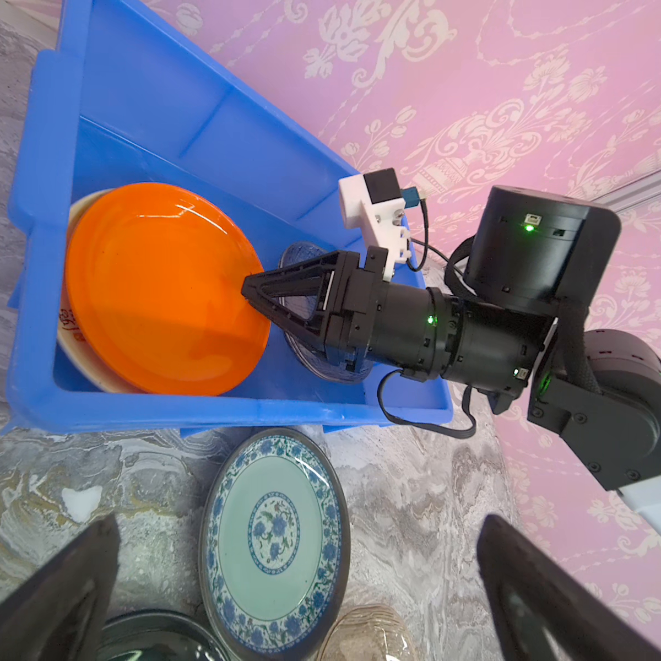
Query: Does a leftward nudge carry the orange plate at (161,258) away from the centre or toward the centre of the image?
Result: away from the centre
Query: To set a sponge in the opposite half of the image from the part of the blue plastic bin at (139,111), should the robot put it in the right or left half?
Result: right
